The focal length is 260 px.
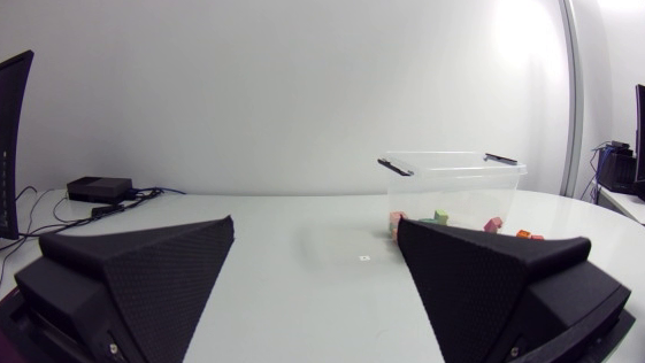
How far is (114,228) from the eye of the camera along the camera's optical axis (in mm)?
473

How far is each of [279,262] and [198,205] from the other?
0.379 metres

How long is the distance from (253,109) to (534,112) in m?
1.189

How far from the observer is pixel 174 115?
0.707m

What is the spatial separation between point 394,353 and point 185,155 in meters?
0.772

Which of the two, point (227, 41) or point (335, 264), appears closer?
point (335, 264)

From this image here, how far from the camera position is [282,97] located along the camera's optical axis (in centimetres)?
73.8

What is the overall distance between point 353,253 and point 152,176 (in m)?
0.700

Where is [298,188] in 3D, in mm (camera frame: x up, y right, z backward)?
(-24, -76, -821)

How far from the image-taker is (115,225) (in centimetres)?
48.8

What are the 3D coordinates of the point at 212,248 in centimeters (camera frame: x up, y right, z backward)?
(-2.4, -3.8, -8.2)

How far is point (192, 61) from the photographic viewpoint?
67.0cm

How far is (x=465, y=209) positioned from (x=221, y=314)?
42.8cm

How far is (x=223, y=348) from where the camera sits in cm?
24.2

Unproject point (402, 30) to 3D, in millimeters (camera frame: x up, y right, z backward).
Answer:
(488, 270, -721)

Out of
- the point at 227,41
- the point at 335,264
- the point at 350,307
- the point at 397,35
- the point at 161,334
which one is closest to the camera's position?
the point at 161,334

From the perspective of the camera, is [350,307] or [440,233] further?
[350,307]

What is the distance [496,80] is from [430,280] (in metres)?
1.065

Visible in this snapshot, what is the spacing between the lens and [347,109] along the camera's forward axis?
773 mm

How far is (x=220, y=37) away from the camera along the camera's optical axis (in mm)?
662

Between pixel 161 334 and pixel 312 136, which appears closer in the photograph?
pixel 161 334

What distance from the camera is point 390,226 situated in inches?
21.63

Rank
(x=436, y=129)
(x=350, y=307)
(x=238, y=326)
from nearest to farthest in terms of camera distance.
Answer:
(x=238, y=326) → (x=350, y=307) → (x=436, y=129)
